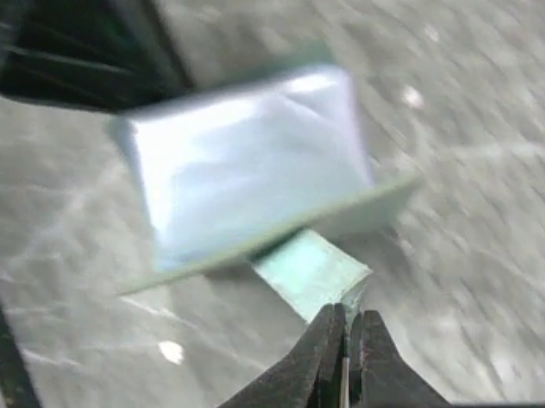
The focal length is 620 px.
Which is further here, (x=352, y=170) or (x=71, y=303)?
(x=71, y=303)

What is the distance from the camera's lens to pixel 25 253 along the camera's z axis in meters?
0.324

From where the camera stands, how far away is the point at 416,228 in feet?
0.864

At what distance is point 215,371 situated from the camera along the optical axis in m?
0.286

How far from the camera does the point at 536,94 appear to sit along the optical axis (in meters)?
0.253

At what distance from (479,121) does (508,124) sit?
1.2 cm

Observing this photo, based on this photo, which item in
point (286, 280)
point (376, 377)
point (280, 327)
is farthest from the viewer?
point (280, 327)

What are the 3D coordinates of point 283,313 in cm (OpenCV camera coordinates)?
(0.5, 4.9, 27.9)

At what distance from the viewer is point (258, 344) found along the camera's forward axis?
28.1 cm

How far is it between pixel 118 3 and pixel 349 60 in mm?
104

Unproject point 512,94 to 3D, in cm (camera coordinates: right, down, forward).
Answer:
(10.3, -4.7, 25.6)

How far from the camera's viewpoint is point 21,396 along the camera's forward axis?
33.5 cm

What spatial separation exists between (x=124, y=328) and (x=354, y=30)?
17.5 cm

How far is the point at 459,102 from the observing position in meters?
0.263

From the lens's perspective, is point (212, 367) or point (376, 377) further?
point (212, 367)

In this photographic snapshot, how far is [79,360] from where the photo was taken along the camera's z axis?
309mm

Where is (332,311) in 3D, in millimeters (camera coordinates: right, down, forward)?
(14, 25, 141)

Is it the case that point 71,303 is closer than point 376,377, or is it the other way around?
point 376,377

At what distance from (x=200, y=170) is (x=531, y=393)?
6.49 inches

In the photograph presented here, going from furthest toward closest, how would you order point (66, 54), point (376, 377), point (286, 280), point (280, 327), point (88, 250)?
point (88, 250)
point (280, 327)
point (66, 54)
point (286, 280)
point (376, 377)

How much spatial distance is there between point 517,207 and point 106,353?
202 mm

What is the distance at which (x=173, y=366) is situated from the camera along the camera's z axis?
29.3 cm

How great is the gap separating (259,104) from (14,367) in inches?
7.71
